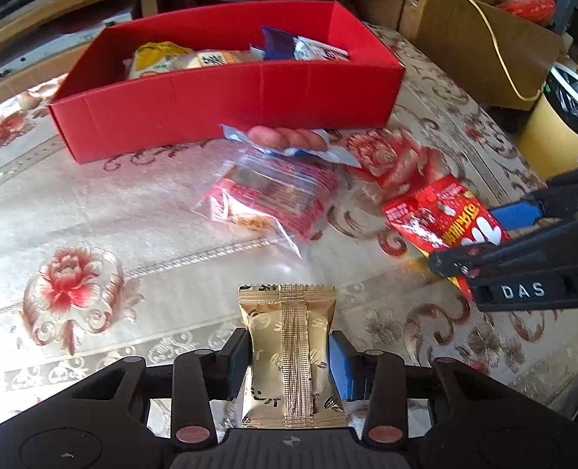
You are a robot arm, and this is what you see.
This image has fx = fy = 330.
Work out how far the point at (x=224, y=381) is from the camera's viewpoint.

9.5cm

Which would the camera see as farther away: the point at (x=114, y=357) or the point at (x=56, y=76)?

The point at (x=56, y=76)

Has the point at (x=538, y=156) got more than 30cm of space between it and the camera? True or false?

True

Guess how far the point at (x=93, y=204) is from the lens.

21.6cm

What's the distance from my viewpoint to the point at (x=472, y=169)?

26.5cm

What depth would a depth sensor at the camera report for the point at (x=64, y=49)?

31.5cm

how far apart the point at (x=64, y=49) and the point at (x=56, y=76)

5.0cm

